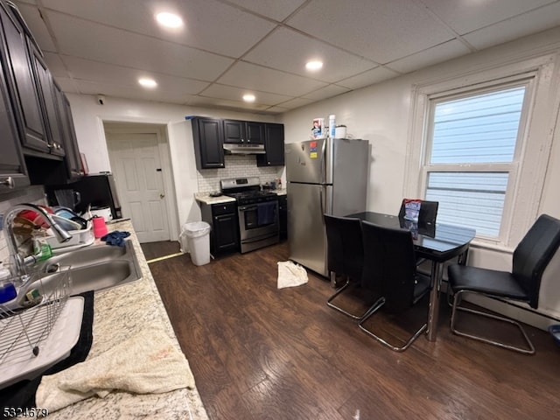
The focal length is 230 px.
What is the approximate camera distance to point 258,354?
1.78m

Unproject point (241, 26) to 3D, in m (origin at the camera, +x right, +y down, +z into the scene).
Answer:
(-0.26, -1.27, 1.60)

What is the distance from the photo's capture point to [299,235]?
3.11 m

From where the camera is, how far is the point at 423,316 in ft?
7.08

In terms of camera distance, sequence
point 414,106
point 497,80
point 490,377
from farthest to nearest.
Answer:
point 414,106 → point 497,80 → point 490,377

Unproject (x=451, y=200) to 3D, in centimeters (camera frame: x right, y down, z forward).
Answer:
(182, -10, 245)

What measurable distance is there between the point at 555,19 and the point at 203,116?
3.67m

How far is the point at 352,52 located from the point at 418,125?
111 cm

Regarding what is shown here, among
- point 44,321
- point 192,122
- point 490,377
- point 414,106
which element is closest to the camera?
point 44,321

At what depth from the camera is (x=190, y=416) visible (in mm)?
537

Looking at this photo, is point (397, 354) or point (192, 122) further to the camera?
point (192, 122)

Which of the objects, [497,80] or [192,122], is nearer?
[497,80]

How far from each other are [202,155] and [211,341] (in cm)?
265

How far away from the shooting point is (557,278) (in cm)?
182

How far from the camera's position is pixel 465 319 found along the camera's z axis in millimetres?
2096

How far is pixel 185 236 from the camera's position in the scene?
3576mm

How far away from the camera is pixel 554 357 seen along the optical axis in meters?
1.68

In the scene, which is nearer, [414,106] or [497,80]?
[497,80]

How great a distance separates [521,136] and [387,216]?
4.25ft

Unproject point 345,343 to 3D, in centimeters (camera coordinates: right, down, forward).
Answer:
(53, 108, 187)

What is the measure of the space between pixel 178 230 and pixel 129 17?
3313 millimetres

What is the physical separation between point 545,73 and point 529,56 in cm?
18

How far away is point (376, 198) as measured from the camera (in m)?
3.03
